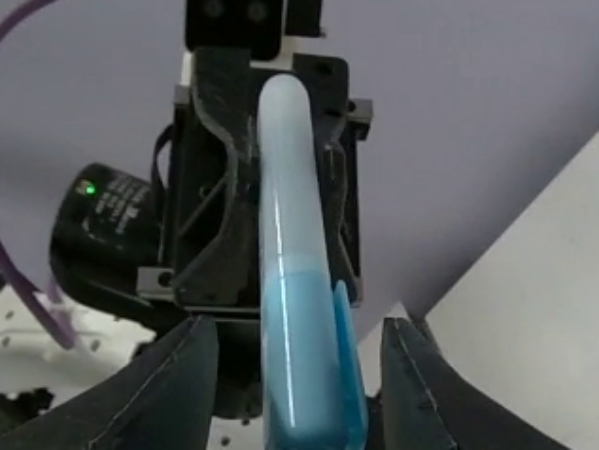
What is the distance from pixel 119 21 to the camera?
0.68m

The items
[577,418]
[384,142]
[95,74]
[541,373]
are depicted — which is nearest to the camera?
[577,418]

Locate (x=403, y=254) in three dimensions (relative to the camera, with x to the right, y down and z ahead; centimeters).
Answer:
(11.3, 3.2, 79.9)

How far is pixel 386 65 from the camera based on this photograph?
724 millimetres

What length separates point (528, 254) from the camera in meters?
0.69

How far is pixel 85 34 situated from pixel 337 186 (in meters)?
0.56

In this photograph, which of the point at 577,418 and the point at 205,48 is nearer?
the point at 205,48

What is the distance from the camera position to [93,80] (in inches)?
27.46

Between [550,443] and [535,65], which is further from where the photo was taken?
[535,65]

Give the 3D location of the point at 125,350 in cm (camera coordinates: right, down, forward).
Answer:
(-10.3, 7.5, 44.5)

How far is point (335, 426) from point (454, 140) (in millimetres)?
654

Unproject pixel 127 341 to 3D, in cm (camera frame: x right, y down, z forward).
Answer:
(-10.2, 7.0, 44.6)

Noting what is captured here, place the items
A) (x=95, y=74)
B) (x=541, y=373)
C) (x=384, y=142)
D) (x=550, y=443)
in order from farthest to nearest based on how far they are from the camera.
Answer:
1. (x=384, y=142)
2. (x=95, y=74)
3. (x=541, y=373)
4. (x=550, y=443)

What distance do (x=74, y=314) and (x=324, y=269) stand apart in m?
0.34

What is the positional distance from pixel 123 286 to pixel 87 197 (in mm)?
44

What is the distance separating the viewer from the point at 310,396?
135 mm

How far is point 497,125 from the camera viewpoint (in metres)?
0.75

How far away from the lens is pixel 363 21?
0.71m

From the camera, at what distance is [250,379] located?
1.233 ft

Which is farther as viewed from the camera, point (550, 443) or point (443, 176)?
point (443, 176)

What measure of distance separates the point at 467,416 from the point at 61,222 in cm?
28.3

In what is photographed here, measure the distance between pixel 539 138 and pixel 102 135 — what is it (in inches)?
17.26

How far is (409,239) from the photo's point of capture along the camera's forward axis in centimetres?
79.2
